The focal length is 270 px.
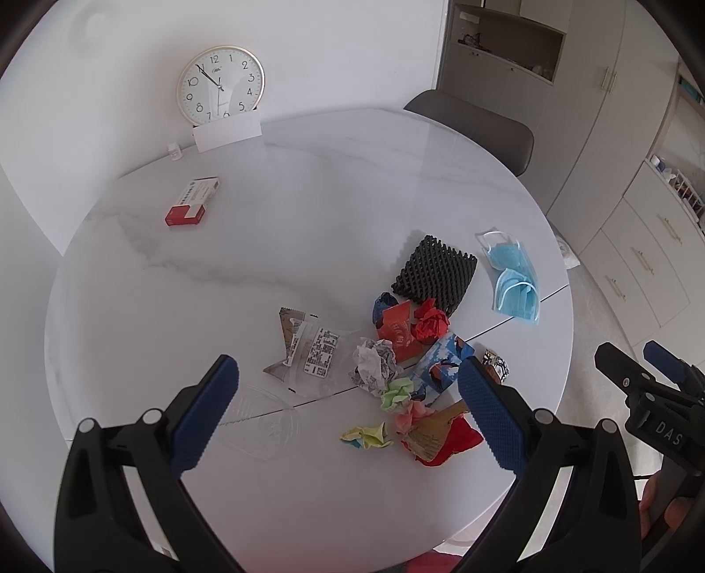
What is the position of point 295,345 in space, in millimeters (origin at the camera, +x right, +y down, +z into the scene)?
(-58, 64, 295)

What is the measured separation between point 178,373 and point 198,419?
0.30 meters

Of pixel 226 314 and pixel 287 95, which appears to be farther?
pixel 287 95

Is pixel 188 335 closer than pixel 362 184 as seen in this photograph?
Yes

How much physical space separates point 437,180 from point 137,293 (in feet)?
2.08

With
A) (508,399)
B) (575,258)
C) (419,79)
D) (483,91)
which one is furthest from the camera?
(483,91)

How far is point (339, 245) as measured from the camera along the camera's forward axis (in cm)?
42.4

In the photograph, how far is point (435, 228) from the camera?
0.45m

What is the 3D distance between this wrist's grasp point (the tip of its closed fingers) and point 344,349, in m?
0.21

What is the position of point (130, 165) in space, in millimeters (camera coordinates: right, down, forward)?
(-678, -386, 575)

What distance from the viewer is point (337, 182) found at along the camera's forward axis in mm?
515

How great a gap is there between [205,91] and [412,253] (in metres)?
0.69

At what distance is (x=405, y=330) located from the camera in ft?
1.01

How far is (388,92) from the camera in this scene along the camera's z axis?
743 mm

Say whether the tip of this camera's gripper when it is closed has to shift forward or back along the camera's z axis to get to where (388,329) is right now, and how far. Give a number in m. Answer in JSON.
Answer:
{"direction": "forward", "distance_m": 0.178}

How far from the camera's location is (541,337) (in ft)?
1.12

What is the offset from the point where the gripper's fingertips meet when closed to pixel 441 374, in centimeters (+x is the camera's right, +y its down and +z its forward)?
(10.7, 6.2, 15.4)

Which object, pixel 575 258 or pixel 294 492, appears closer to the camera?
pixel 294 492

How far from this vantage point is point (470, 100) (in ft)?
5.93

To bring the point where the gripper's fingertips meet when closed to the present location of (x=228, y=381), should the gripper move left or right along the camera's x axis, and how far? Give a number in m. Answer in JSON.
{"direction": "left", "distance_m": 0.047}

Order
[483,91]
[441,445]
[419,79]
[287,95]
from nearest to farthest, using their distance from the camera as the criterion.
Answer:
[441,445] → [287,95] → [419,79] → [483,91]

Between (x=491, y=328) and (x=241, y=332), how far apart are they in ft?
1.15

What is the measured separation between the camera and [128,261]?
0.40m

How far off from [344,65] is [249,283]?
2.362ft

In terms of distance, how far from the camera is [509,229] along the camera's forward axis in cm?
46.3

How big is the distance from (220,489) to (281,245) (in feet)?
1.20

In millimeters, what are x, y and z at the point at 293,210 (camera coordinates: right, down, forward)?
(-97, -140, 468)
